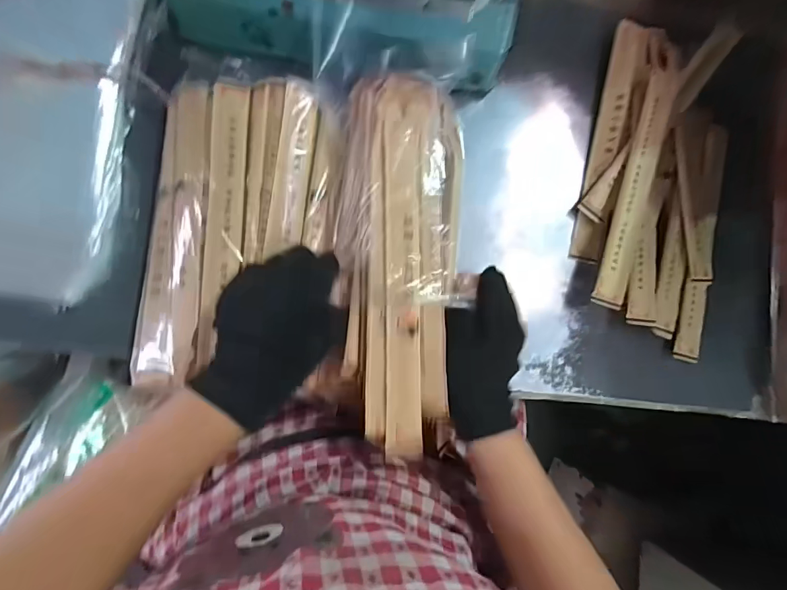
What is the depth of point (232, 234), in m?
0.344
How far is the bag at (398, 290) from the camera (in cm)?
34.5
